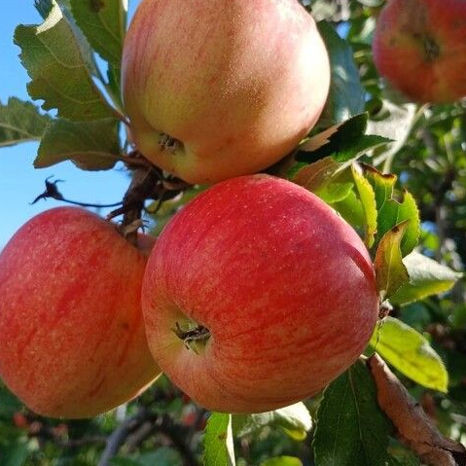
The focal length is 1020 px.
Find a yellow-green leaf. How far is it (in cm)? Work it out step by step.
Position in the image: (410, 353)
Edges: (376, 325), (448, 386)
Size in pixels = sqrt((448 - 376)^2 + (386 - 325)^2) = 94 px
True size: about 3.7 cm
Distance = focal length * true size / size in pixels = 1020 * 3.7 / 94 = 40.1 cm
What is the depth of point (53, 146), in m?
0.35
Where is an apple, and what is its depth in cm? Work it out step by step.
Position in the image: (257, 295)
Edges: (181, 388), (329, 207)
Size in pixels = sqrt((329 - 181)^2 + (388 - 207)^2) = 234 px
True size: about 6.9 cm
Distance = focal length * true size / size in pixels = 1020 * 6.9 / 234 = 30.1 cm
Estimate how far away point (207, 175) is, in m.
0.34
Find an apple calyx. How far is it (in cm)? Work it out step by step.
Position in the image: (193, 337)
Edges: (173, 329), (206, 341)
Size in pixels = sqrt((206 - 173)^2 + (341 - 329)^2) = 35 px
True size: about 1.1 cm
Distance = focal length * true size / size in pixels = 1020 * 1.1 / 35 = 32.1 cm
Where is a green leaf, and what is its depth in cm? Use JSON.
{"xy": [58, 62], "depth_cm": 34.3}
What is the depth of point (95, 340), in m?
0.33
